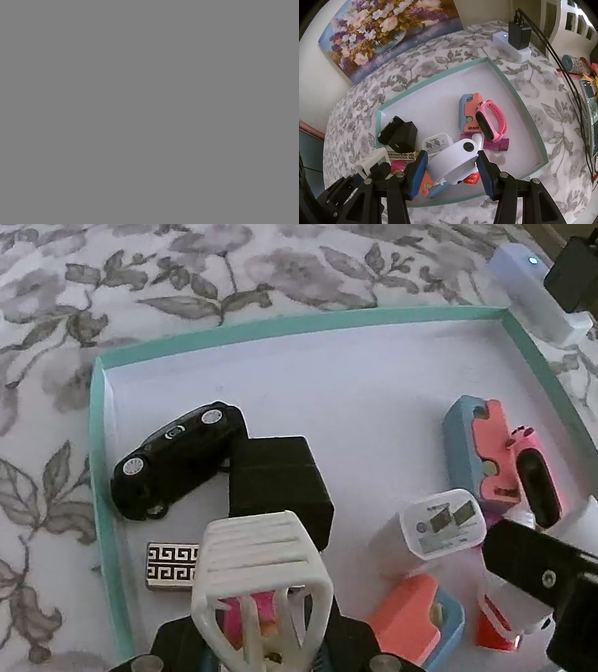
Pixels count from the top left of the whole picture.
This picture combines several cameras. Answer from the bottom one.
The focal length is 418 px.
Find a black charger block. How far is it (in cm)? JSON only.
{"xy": [281, 484], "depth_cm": 17.4}
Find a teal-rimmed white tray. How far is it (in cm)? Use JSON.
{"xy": [109, 489], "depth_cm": 19.5}
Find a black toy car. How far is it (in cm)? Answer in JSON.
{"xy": [180, 455], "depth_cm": 18.9}
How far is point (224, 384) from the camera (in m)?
0.240
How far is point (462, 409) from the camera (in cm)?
22.1
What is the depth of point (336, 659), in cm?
8.1
